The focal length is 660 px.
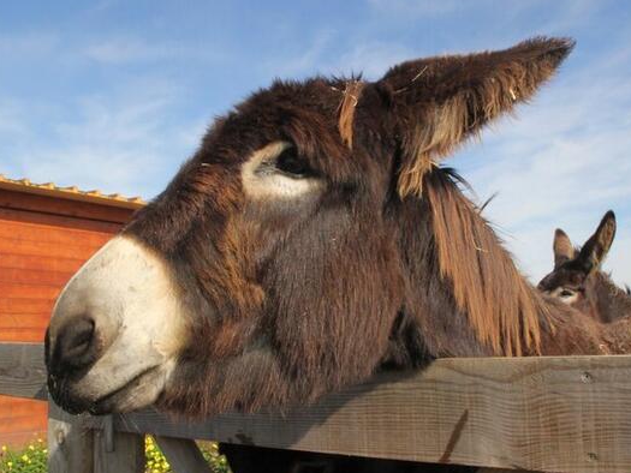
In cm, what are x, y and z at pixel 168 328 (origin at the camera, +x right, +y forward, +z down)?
(-39, 175, 24)

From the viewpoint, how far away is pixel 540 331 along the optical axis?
2.33m

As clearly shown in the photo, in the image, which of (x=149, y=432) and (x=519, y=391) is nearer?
(x=519, y=391)

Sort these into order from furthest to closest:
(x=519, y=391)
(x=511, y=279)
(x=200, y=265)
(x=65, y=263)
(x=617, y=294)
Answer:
(x=65, y=263) → (x=617, y=294) → (x=511, y=279) → (x=200, y=265) → (x=519, y=391)

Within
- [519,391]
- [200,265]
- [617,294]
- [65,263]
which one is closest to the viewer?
[519,391]

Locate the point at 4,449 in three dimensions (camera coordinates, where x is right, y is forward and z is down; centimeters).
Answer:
(-442, 957, 304)

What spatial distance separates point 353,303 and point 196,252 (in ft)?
1.53

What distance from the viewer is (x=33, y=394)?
3100mm

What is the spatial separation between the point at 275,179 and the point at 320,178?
0.13 metres

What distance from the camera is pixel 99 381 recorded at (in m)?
1.69

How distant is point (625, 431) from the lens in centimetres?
132

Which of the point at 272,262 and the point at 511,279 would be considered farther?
the point at 511,279

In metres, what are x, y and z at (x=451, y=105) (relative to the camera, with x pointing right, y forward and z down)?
(0.40, 1.91, -0.39)

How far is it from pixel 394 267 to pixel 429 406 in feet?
1.46

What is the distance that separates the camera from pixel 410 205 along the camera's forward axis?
81.9 inches

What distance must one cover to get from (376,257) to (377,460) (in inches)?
31.5

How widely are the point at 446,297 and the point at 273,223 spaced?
1.96 ft

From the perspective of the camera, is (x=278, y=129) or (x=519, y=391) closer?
(x=519, y=391)

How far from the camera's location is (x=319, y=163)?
1.94m

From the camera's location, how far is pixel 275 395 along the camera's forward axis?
6.08 feet

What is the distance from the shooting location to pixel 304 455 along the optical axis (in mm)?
2404

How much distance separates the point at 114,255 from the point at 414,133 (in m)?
0.93

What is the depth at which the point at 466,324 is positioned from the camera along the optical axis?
2052 millimetres
